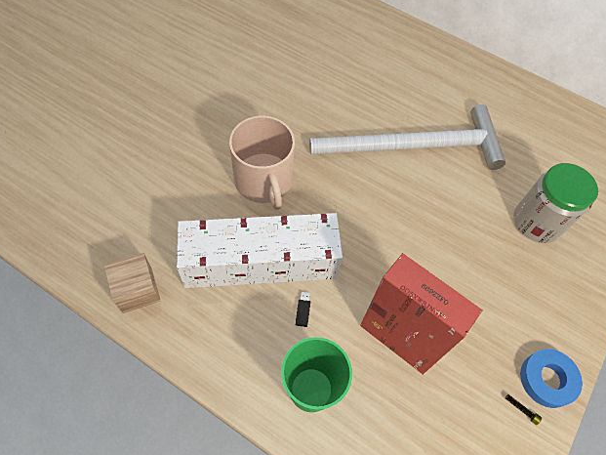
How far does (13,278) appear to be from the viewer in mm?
1460

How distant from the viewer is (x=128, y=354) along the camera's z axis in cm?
137.7

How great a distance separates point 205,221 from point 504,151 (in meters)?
0.492

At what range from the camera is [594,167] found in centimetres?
84.1

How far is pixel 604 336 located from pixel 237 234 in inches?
20.07

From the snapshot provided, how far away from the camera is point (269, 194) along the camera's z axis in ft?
2.489

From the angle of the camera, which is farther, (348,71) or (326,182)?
(348,71)

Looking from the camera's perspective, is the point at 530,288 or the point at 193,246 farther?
the point at 530,288

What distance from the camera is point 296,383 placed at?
65.7 centimetres

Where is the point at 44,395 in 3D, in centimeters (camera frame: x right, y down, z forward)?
(-64.9, 42.2, 131.9)

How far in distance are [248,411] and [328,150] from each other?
1.301 feet

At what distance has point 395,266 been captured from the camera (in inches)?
21.95

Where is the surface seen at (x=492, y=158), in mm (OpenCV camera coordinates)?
(291, -106, 811)

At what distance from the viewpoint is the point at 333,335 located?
69.2cm

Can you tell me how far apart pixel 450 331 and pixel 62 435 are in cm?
111.7

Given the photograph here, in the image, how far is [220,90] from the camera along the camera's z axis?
0.879m

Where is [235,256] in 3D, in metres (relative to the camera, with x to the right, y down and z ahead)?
(-0.085, 0.036, 0.662)

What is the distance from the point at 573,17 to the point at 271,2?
514mm

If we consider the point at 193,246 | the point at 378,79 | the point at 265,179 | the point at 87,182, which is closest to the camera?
the point at 193,246

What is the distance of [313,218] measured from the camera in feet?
2.273

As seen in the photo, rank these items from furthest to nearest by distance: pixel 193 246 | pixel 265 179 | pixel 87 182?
pixel 87 182, pixel 265 179, pixel 193 246

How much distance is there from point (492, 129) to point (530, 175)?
93 mm

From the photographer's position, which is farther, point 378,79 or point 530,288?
point 378,79
